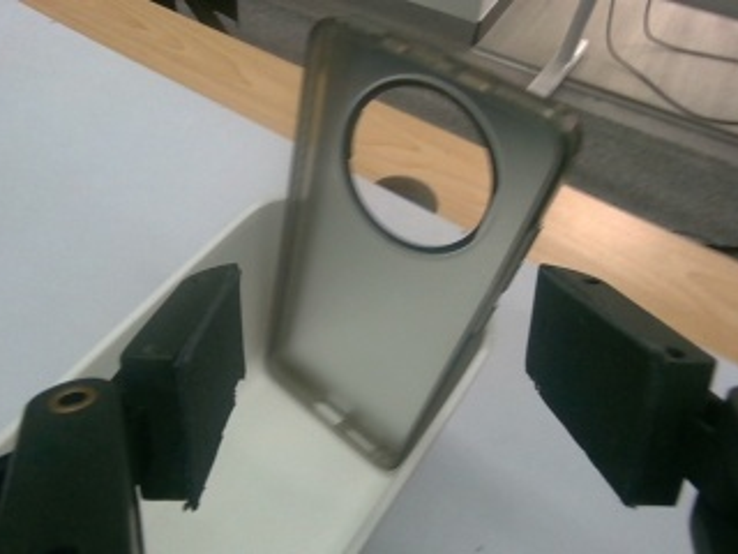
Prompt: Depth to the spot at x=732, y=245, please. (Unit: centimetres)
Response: 118.7 cm.

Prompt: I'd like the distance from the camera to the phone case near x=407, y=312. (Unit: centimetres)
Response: 17.2 cm.

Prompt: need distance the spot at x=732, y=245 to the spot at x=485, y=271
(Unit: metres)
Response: 1.311 m.

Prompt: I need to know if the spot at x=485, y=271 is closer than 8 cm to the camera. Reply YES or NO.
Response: NO.

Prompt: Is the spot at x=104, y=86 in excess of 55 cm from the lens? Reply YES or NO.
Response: NO.

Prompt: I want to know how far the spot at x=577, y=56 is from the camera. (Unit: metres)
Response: 1.536 m.

